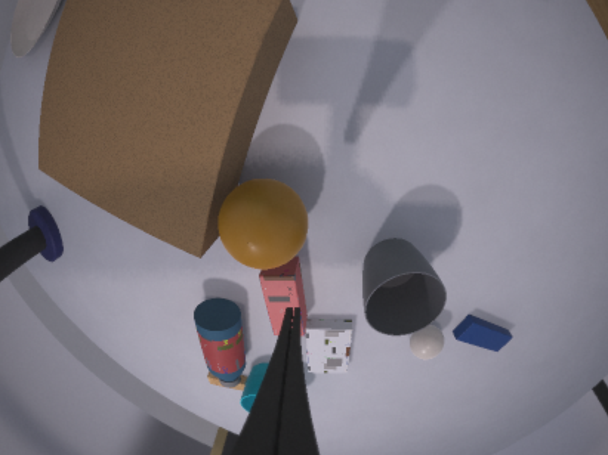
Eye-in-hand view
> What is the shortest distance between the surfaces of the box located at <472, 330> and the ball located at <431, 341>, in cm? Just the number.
2.2
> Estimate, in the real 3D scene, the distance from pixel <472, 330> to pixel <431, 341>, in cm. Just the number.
6.4
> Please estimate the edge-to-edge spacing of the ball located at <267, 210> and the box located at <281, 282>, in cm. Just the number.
1.4
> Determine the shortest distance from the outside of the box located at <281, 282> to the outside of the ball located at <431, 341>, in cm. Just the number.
11.5
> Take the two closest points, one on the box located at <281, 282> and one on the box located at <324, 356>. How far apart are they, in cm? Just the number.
0.5
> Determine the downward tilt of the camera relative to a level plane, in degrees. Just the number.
65
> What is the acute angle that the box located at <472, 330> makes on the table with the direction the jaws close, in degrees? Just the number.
26
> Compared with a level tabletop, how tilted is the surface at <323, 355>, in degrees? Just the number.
0
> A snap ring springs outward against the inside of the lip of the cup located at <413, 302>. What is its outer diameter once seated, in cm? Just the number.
6.2
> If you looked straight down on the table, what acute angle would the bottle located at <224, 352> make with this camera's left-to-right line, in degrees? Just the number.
85
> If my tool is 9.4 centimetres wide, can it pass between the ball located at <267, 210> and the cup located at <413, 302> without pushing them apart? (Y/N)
N
